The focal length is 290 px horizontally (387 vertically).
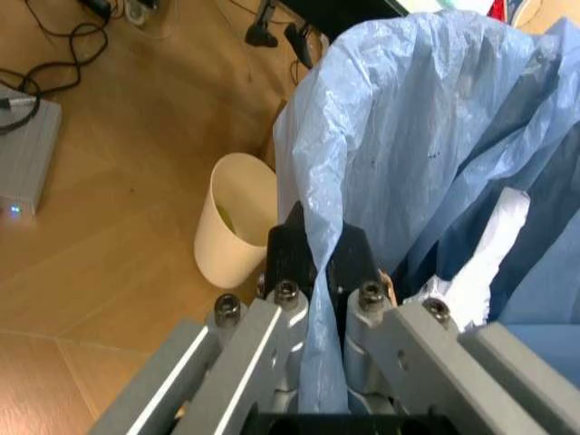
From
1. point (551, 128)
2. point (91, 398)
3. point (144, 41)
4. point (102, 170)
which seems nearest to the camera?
point (551, 128)

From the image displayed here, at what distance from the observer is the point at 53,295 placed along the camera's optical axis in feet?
2.194

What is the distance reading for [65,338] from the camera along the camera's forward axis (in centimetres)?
65.0

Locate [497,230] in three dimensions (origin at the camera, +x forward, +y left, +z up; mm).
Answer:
(166, -119, -4)

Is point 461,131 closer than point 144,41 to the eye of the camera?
Yes

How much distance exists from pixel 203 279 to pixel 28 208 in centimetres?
43.6

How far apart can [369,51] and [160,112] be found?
105.9 cm

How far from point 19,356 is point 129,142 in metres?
0.509

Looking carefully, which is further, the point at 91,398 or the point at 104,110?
the point at 104,110

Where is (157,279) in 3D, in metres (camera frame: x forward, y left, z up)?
(0.800, 0.362, -0.121)

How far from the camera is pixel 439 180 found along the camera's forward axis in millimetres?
162

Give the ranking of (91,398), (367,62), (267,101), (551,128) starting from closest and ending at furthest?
1. (367,62)
2. (551,128)
3. (91,398)
4. (267,101)

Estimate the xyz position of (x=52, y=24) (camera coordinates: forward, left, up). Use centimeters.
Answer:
(94.1, 77.2, 48.1)

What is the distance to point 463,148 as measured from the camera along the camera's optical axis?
0.508ft

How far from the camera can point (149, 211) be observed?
863 millimetres

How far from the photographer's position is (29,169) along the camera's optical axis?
2.311ft

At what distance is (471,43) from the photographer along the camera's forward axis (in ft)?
0.451

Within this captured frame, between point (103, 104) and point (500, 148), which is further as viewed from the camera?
point (103, 104)

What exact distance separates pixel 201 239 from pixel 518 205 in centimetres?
73.9

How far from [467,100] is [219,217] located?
60.1cm

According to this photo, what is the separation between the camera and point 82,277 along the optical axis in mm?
711

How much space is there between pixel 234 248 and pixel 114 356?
33.5 centimetres

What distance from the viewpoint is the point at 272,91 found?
1.436 m
